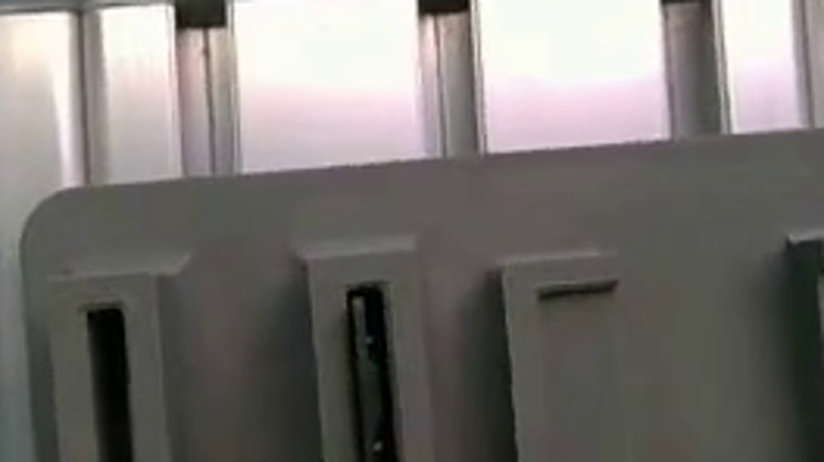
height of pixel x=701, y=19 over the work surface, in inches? It's 0.0 in up.
